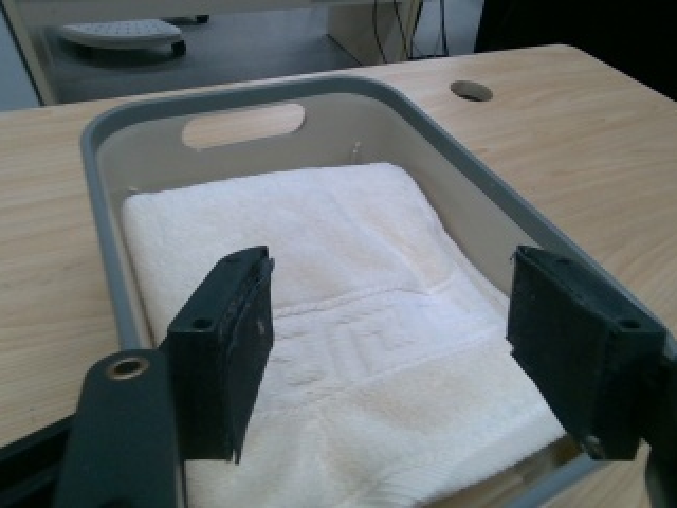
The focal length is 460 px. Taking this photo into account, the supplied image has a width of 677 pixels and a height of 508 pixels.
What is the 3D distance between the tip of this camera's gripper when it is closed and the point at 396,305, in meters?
0.10

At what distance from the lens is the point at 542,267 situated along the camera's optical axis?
0.09 meters

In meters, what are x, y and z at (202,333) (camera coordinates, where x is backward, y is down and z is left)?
(-0.068, 0.012, 0.020)

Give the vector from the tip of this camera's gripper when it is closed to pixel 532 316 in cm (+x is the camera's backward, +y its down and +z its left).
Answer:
(2.2, 0.5, -2.8)

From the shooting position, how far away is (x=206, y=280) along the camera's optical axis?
8.4cm

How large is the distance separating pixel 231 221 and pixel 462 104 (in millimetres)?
355

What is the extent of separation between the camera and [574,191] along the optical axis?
15.77 inches

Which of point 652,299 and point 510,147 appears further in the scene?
point 510,147

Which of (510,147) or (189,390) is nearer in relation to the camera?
(189,390)

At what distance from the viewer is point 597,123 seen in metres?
0.49

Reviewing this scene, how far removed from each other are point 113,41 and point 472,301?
180.7 cm

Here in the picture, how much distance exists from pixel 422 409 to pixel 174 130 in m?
0.22

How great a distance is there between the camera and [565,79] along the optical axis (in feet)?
1.86

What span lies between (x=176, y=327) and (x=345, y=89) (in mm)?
279

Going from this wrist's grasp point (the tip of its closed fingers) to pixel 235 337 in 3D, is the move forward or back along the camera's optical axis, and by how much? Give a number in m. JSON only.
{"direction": "back", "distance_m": 0.038}

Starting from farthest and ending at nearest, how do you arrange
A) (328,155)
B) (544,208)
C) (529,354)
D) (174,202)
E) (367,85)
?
(544,208) → (328,155) → (367,85) → (174,202) → (529,354)

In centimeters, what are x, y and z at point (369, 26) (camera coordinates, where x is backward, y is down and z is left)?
(-173.6, -86.4, -11.6)

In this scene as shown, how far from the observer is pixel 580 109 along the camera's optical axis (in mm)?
513

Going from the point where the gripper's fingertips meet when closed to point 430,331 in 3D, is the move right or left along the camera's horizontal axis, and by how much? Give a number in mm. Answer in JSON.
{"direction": "right", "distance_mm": 30}

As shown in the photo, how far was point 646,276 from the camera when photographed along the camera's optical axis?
33.4 cm

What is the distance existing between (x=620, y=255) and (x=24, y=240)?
16.82 inches

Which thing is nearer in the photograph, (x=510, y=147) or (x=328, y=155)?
(x=328, y=155)

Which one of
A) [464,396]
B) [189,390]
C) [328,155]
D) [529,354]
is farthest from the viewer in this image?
[328,155]

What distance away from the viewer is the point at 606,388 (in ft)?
0.23

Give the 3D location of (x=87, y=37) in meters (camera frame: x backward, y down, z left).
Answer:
(-1.601, -0.758, 0.877)

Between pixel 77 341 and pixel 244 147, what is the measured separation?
0.16 meters

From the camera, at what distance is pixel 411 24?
1.58 m
